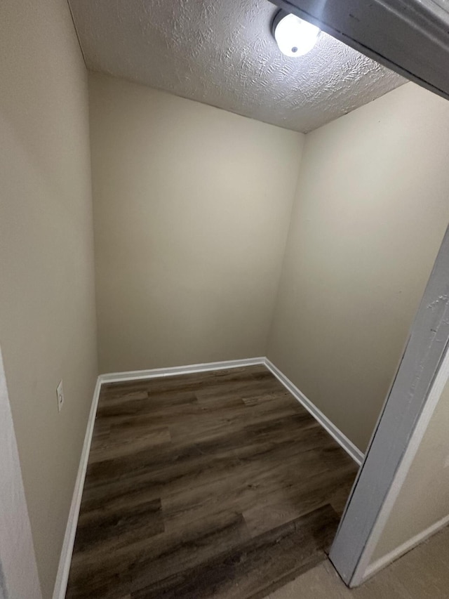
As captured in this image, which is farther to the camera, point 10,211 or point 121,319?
point 121,319

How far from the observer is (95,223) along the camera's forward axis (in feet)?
5.66

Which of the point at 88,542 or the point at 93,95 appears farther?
the point at 93,95

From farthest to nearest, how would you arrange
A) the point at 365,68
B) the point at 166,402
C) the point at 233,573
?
the point at 166,402
the point at 365,68
the point at 233,573

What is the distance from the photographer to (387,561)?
1.10 m

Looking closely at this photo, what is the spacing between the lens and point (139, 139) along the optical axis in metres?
1.66

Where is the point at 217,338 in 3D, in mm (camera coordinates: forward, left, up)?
(2455, 79, -415)

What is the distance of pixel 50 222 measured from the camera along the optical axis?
0.84m

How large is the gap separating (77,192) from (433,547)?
2.67 meters

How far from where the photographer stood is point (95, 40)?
1211 mm

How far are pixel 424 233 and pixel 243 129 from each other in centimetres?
153

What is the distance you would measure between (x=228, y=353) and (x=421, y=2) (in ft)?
8.05

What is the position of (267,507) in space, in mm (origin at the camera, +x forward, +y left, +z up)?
(1306, -247, -1188)

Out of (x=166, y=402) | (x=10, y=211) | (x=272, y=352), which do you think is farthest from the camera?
(x=272, y=352)

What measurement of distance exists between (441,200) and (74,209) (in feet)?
6.31

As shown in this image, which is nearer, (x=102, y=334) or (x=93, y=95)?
(x=93, y=95)

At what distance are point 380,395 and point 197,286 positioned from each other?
64.9 inches

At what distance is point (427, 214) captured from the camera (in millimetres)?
1270

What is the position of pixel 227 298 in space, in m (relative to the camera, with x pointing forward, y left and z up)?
(2.35, -0.03, 0.01)

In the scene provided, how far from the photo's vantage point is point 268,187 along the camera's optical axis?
211cm

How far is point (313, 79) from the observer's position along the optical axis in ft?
4.42

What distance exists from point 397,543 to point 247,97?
2.73 m

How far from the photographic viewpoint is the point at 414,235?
1.33 m
